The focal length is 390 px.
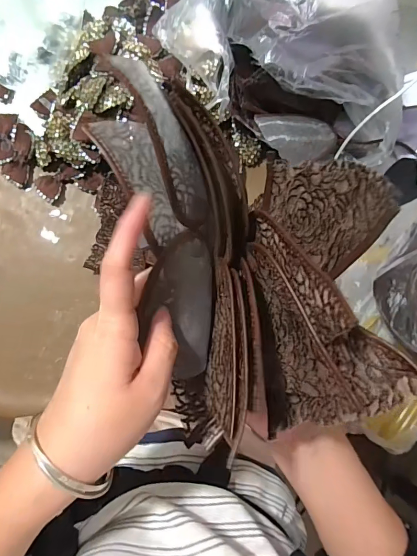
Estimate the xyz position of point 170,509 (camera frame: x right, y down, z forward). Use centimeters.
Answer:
(-3.1, 17.7, 31.0)

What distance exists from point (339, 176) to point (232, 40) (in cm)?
36.8

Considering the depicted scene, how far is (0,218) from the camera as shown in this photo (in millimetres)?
631

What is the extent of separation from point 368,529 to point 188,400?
0.17m

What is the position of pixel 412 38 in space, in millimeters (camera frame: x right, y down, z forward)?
(399, -475, 764)

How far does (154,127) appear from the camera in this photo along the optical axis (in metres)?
0.22

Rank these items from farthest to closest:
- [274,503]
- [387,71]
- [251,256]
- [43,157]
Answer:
[43,157] → [387,71] → [274,503] → [251,256]

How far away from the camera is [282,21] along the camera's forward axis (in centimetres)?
44.6

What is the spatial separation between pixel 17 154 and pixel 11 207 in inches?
3.62

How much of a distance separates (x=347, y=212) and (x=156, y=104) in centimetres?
13.3

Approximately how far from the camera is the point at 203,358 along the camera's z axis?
0.28 m

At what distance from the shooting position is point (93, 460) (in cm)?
21.1

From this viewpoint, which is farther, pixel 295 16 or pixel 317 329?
pixel 295 16

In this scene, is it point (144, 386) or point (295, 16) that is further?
point (295, 16)

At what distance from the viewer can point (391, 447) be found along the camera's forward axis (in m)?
0.67

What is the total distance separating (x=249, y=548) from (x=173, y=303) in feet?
0.67

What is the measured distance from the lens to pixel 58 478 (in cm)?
21.0

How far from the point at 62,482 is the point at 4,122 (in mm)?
636

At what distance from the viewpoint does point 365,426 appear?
67.3cm

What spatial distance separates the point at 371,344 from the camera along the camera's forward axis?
231 mm

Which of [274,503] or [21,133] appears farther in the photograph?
[21,133]

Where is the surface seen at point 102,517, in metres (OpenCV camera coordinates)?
(-0.084, 0.186, 0.310)

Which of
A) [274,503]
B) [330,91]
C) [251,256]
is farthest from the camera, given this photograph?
[330,91]
